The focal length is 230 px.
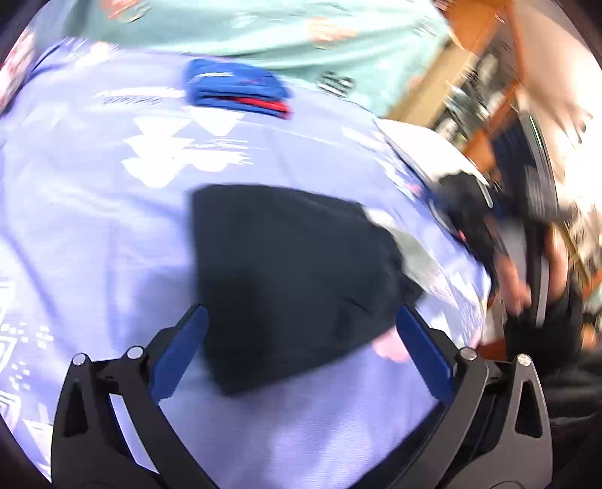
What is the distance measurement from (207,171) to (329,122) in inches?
16.76

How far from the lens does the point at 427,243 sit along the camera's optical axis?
45.9 centimetres

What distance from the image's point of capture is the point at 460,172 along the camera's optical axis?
0.60 meters

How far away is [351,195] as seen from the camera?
1.356 ft

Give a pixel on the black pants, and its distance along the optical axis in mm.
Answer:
(289, 274), 202 mm

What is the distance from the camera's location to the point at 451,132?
136.6 centimetres

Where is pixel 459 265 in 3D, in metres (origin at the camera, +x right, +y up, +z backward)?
(0.384, -0.061, -0.463)

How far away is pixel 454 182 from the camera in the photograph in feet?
1.89

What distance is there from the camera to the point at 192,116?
1.055 ft

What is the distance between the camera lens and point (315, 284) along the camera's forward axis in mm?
209

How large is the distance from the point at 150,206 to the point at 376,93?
949 millimetres

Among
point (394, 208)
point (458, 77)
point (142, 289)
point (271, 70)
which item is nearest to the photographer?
point (142, 289)

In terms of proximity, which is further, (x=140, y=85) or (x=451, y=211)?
(x=451, y=211)

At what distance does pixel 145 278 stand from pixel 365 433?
0.762 ft

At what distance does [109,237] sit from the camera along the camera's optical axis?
0.16 meters

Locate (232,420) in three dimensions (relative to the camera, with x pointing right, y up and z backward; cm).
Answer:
(-4.6, -12.2, -11.6)

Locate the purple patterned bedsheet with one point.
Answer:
(94, 210)

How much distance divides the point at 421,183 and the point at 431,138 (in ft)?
0.76

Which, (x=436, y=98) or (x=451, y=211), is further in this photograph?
(x=436, y=98)
